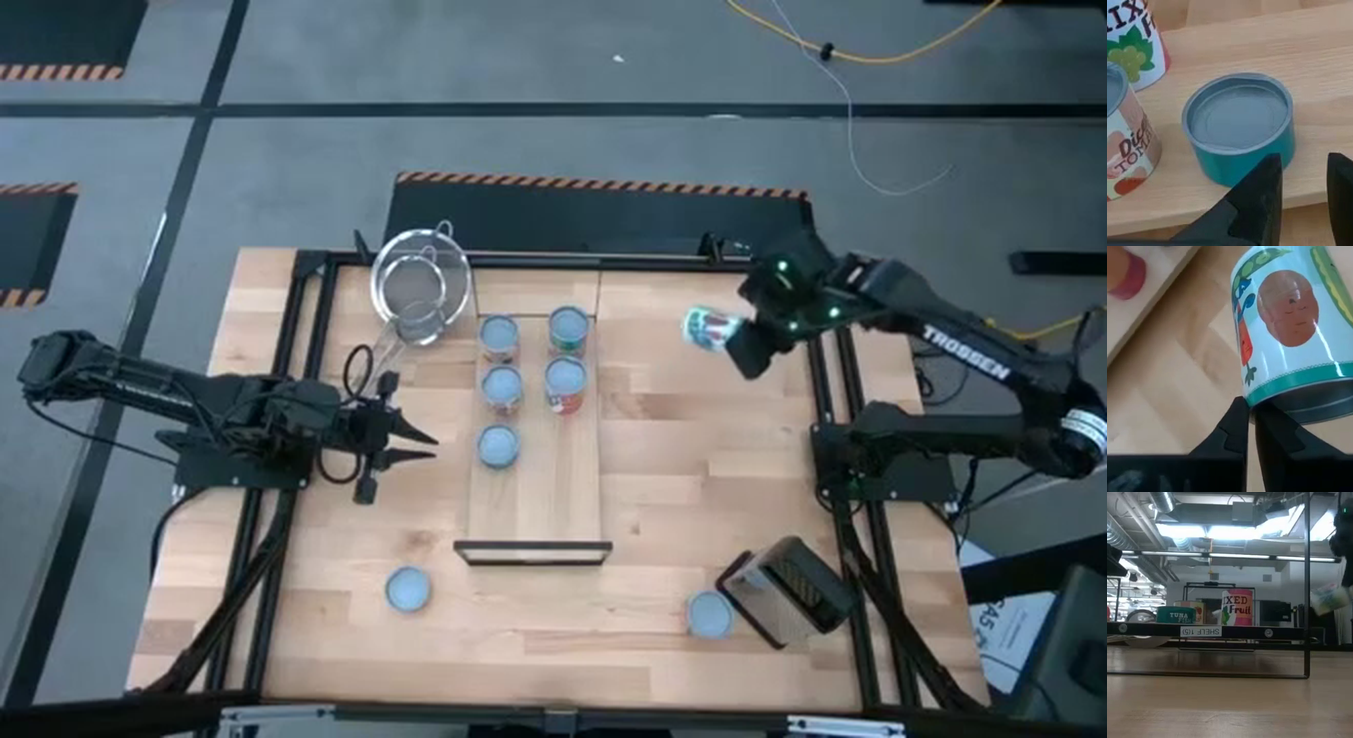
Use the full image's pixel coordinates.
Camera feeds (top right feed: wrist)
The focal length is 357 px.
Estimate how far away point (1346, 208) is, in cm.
8.4
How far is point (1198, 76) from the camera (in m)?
0.284
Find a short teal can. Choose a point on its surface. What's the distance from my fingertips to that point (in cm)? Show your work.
Where the fingertips would meet: at (1302, 167), depth ≈ 11.0 cm
Short teal can: at (1239, 129), depth ≈ 20.3 cm
Forward = object depth - fingertip depth = 20.3 - 11.0 = 9.3 cm
Right of the fingertips ≈ -2.7 cm
Down from the fingertips ≈ -0.5 cm
Total distance = √(forward² + right² + down²) = √(9.3² + (-2.7)² + (-0.5)²) = 9.7 cm
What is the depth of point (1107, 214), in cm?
20.2
